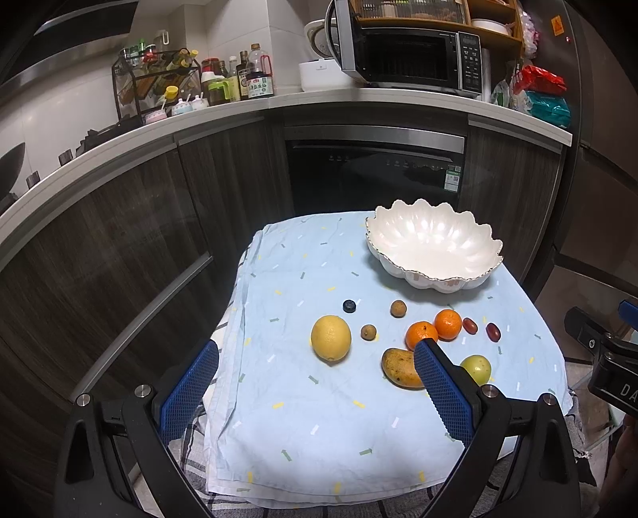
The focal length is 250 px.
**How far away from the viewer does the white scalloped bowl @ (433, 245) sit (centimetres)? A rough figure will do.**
Roughly 50 cm.

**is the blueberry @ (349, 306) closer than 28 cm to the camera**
Nope.

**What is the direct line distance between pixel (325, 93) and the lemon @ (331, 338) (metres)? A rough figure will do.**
Roughly 0.66 m.

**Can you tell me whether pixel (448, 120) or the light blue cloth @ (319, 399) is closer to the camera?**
The light blue cloth @ (319, 399).

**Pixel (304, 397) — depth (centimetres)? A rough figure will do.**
Roughly 28 cm.

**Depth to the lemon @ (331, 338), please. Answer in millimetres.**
Roughly 297 mm.

